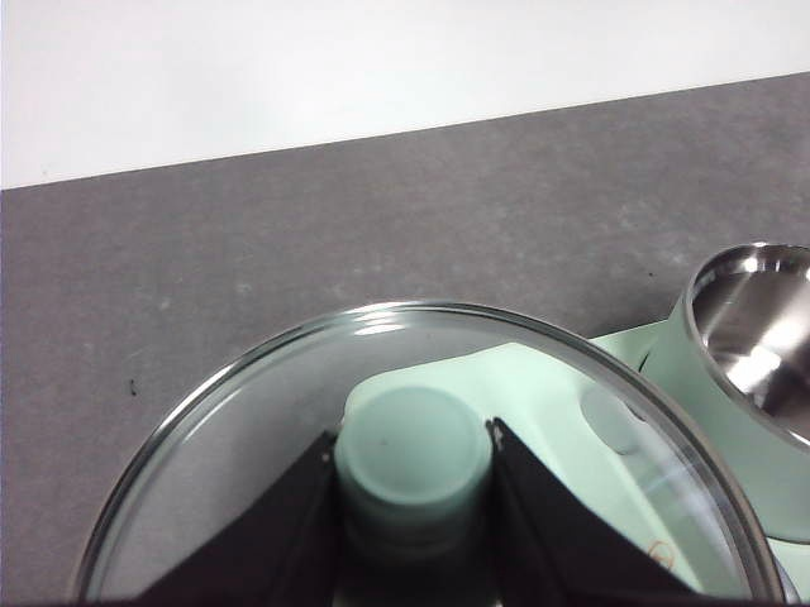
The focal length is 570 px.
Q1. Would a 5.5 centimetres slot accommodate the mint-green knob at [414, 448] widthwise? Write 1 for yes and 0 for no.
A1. 1

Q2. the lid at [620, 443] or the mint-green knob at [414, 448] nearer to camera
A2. The mint-green knob

